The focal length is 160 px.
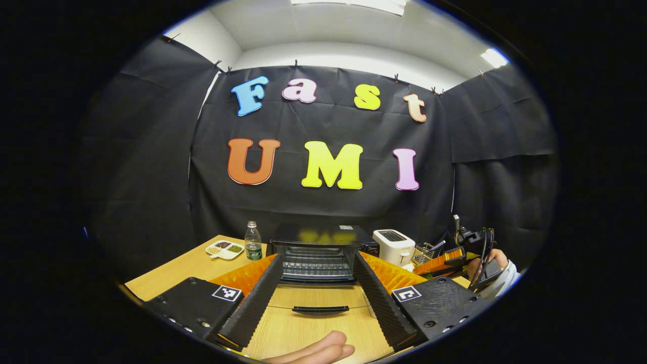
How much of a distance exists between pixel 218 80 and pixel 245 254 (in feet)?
4.099

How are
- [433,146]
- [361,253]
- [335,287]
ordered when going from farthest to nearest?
[433,146] → [335,287] → [361,253]

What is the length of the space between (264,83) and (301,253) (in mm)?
1096

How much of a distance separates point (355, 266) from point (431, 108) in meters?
1.252

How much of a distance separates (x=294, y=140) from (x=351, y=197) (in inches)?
18.20

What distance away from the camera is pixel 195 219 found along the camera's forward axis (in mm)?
709

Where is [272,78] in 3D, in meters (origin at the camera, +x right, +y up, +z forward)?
(-0.321, 0.793, 0.796)

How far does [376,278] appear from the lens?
3.57 inches

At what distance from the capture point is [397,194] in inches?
33.22

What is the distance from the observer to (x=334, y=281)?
416 mm

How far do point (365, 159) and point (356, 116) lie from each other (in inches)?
12.31

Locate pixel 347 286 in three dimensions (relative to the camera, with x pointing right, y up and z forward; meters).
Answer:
(0.080, -0.370, 0.418)

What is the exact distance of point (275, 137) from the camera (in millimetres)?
809

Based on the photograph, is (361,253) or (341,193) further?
(341,193)

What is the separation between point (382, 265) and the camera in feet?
0.365

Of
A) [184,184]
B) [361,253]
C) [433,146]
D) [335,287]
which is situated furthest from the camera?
[433,146]

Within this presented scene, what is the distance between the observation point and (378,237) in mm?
551

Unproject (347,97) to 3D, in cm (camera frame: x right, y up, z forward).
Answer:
(15.8, 62.5, 87.1)

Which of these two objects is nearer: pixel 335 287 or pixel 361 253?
pixel 361 253

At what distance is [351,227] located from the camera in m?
0.564

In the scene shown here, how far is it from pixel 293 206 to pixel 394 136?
740 mm

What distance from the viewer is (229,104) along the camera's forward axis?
74.9cm

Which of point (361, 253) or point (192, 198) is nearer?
point (361, 253)
